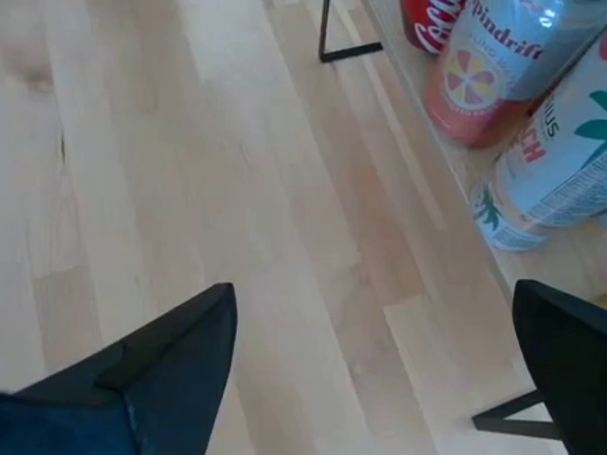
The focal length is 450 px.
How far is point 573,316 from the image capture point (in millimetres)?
83

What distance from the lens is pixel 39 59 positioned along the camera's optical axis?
0.48 metres

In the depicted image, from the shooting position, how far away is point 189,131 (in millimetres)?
461

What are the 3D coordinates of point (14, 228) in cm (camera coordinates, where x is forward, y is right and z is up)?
(41.7, -25.8, -0.1)

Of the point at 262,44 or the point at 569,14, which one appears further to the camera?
the point at 262,44

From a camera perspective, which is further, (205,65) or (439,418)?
(205,65)

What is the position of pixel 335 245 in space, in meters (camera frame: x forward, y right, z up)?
(0.423, 0.030, -0.017)

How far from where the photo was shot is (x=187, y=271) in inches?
16.08

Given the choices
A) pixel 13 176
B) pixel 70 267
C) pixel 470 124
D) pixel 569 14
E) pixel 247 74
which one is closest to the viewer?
pixel 569 14

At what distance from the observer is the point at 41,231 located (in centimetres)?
41.7

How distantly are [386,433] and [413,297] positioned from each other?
0.12 m

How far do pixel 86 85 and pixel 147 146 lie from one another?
98mm

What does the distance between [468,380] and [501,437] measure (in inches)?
2.09

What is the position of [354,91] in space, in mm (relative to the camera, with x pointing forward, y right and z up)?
(487, 56, 148)

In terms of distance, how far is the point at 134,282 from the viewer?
0.40 m

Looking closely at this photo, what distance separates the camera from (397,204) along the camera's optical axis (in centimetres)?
44.0

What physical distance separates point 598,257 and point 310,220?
24.1 centimetres

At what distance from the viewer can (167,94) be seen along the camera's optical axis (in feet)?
1.56

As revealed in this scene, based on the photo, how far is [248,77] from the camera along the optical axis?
0.49 metres

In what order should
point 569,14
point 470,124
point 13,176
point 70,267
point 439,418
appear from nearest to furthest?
point 569,14 < point 470,124 < point 439,418 < point 70,267 < point 13,176

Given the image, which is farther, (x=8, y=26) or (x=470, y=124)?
(x=8, y=26)

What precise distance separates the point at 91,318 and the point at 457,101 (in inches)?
13.25

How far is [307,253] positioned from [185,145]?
0.541 feet
